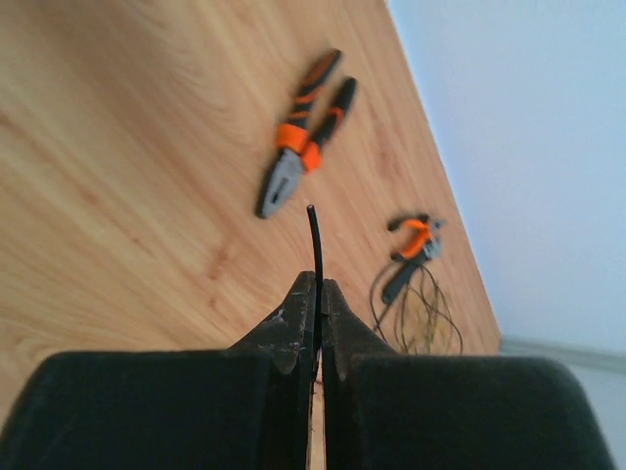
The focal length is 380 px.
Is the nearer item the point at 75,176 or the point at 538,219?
the point at 75,176

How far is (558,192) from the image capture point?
0.622m

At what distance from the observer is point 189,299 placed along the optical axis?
279 millimetres

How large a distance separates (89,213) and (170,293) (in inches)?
2.93

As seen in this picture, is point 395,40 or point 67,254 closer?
point 67,254

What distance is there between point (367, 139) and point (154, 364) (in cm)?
45.8

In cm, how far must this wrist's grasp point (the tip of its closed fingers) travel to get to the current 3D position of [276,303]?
20.6

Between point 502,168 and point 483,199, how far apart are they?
76 mm

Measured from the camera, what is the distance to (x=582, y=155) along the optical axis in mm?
559

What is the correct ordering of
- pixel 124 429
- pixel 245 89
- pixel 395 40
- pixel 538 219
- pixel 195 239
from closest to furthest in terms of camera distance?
pixel 124 429, pixel 195 239, pixel 245 89, pixel 395 40, pixel 538 219

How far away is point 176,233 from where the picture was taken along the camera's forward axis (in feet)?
0.889

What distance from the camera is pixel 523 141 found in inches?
22.96

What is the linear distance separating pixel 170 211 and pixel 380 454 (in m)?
0.264

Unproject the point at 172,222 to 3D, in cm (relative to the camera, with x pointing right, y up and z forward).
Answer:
(-10.3, 1.1, 26.8)

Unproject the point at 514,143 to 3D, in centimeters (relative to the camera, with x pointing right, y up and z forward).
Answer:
(30.4, 14.8, 59.2)

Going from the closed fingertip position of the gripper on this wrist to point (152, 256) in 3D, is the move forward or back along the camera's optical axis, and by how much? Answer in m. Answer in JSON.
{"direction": "forward", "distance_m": 0.107}

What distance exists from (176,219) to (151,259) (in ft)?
0.110

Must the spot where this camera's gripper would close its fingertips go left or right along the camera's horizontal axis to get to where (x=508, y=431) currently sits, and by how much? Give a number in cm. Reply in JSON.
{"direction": "right", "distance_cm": 1.6}

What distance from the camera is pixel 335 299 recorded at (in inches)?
4.64

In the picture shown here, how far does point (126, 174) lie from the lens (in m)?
0.243

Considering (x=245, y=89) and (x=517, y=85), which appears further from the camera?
(x=517, y=85)

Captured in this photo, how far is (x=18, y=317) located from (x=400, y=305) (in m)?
0.437

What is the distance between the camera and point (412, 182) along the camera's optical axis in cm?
56.2

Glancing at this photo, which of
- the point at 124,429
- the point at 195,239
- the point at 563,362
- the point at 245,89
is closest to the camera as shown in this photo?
the point at 124,429

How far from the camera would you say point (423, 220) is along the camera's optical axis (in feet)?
1.815

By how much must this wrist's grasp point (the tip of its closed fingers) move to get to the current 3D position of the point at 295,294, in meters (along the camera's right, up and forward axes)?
(-0.007, 0.001, -0.028)

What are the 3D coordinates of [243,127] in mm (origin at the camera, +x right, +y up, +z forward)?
(-63, 92, 317)
